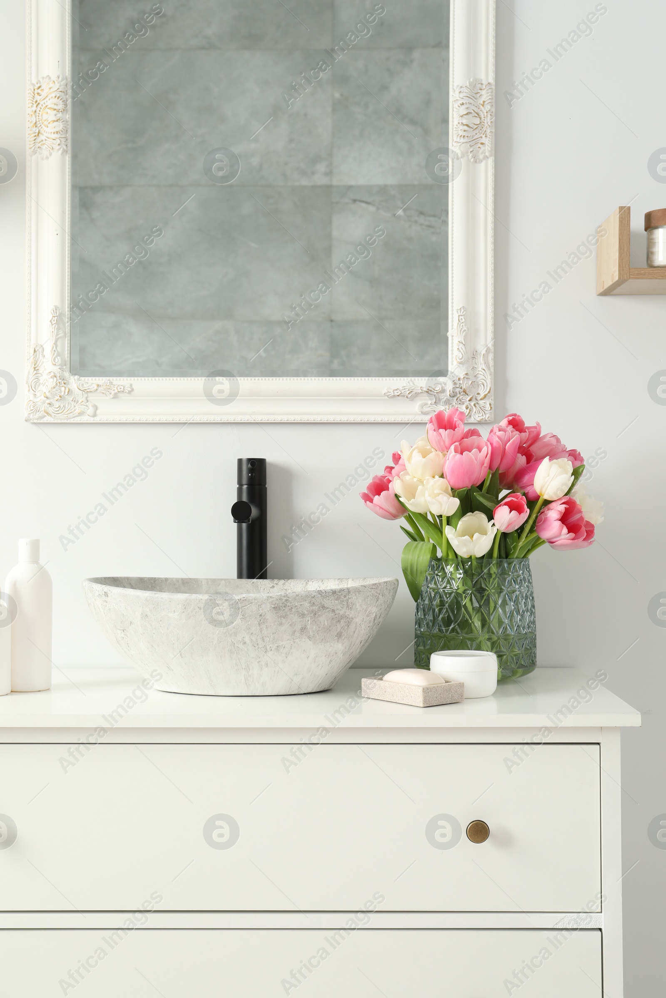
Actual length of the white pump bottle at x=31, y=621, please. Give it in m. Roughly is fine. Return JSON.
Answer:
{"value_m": 0.2}
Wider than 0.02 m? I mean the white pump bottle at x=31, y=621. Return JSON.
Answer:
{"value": true}
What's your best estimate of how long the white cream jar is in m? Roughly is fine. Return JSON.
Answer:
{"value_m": 0.1}
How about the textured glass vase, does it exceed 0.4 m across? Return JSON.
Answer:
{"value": false}
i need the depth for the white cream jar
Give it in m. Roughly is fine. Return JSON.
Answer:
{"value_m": 1.4}
